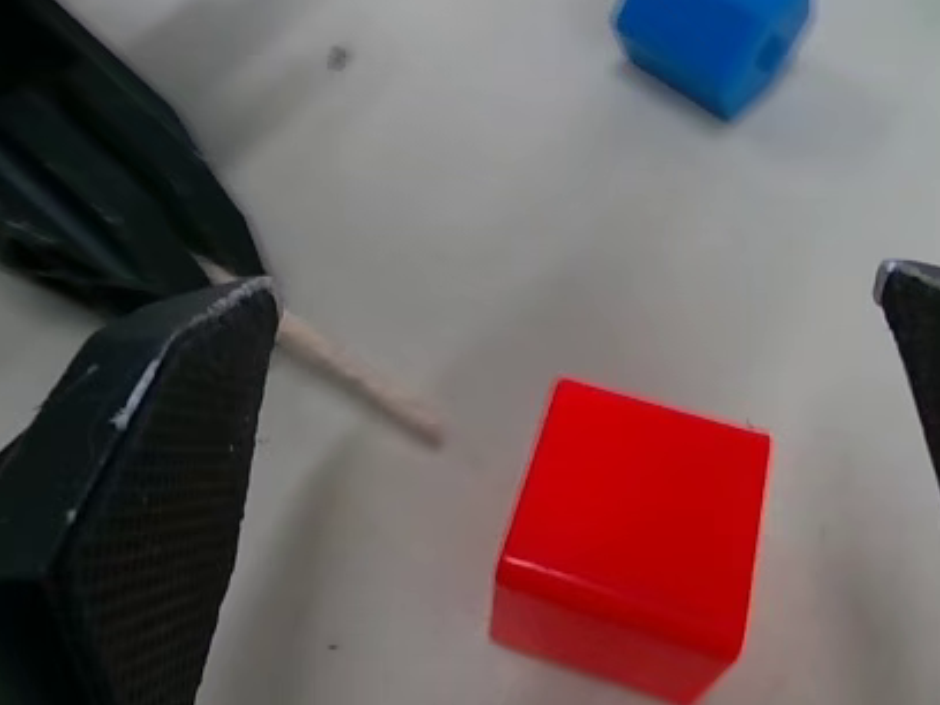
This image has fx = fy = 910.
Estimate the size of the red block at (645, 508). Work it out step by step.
Actual size ≈ 3.5 cm
Edge pixels: (600, 675), (673, 410)
Apparent size = √((673 - 600)² + (675 - 410)²) = 275 px
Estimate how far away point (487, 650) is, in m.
0.121
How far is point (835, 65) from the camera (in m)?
0.206
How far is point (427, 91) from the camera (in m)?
0.194
